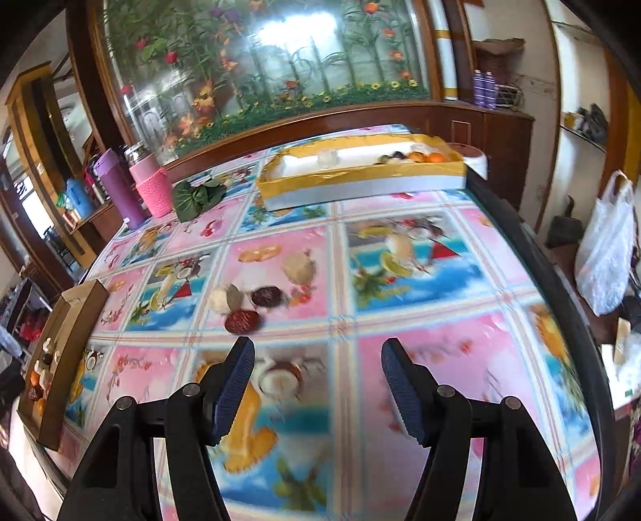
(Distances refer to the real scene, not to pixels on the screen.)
Question: Can you estimate how far the point at (226, 120) is from the point at (226, 223)? Use a full sentence.
Answer: The point at (226, 223) and the point at (226, 120) sit about 1169 mm from each other.

Question: Tell me by how much the point at (230, 176) is farther from the camera than the point at (340, 239). Use a full sentence.
Answer: The depth gap between the point at (340, 239) and the farther point at (230, 176) is 244 mm.

Question: Say the depth of the point at (186, 314). Use a full sentence.
Answer: The point at (186, 314) sits 241 mm from the camera.

Question: Give the range difference of the point at (226, 223) relative to the point at (413, 172). Use a full sentence.
Answer: Compared with the point at (413, 172), the point at (226, 223) is farther from the lens by 75 mm.

Question: Let me check the distance from the point at (230, 176) to the point at (340, 239). Reply in plain English.
Answer: Straight-line distance, the point at (230, 176) to the point at (340, 239): 382 mm.

Question: What distance separates the point at (493, 306) from the camera? Use a full sentence.
Answer: The depth at the point at (493, 306) is 166 mm.

